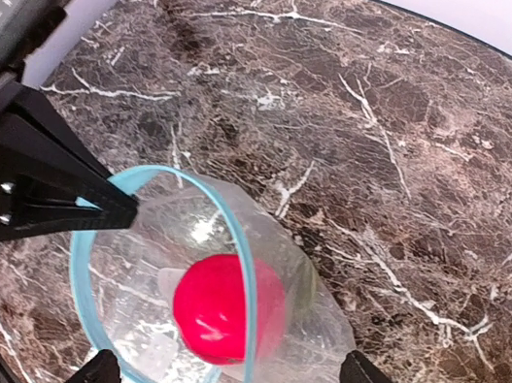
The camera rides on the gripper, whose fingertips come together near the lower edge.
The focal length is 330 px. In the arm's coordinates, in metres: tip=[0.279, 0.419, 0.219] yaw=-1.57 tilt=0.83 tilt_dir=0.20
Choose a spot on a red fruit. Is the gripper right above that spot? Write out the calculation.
Red fruit: at (209, 299)
Where the gripper would land: (279, 339)
Offset right in the picture: about -0.031 m
Offset up in the picture: about 0.030 m
Picture right, in the arm's axes = (cos(yaw), sin(yaw)) = (cos(-1.57), sin(-1.57)) = (0.001, -1.000)
Picture up, in the arm's axes = (-sin(yaw), cos(yaw)) = (1.000, 0.001)
Move = offset right * picture right + offset up * picture up = -0.031 * (0.001, -1.000) + 0.030 * (1.000, 0.001) = (0.030, 0.031) m
Goal = tip + move = (0.279, 0.419) + (0.030, 0.031) = (0.309, 0.450) m
Distance to move = sqrt(0.030^2 + 0.031^2) = 0.043 m
Lined up (within 0.02 m)? 0.043 >= 0.02, so no
